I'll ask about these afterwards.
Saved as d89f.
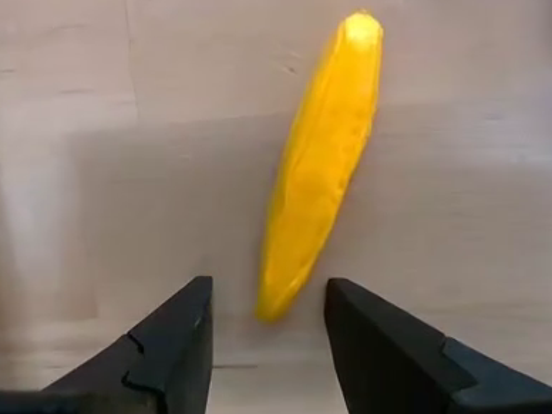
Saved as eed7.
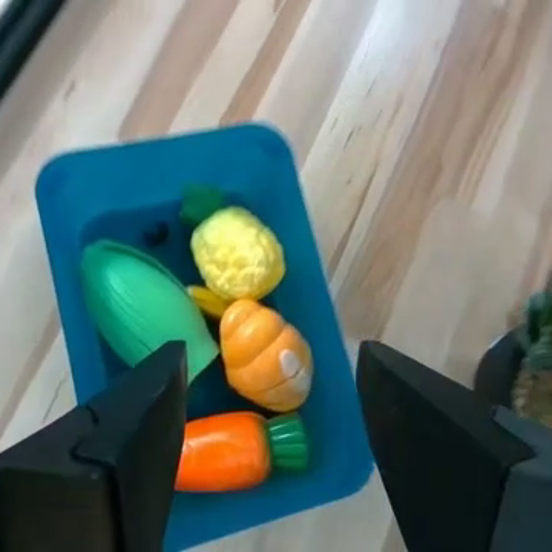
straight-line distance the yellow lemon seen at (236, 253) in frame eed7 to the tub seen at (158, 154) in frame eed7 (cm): 6.4
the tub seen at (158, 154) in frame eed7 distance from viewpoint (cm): 25.3
